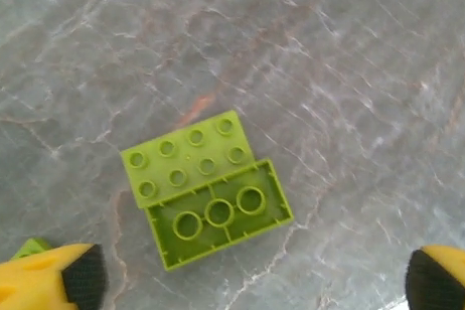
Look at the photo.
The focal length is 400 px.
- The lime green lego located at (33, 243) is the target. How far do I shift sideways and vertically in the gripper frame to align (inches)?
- Left 4.3 inches / down 2.7 inches
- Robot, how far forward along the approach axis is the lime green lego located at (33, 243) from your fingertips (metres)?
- 0.076 metres
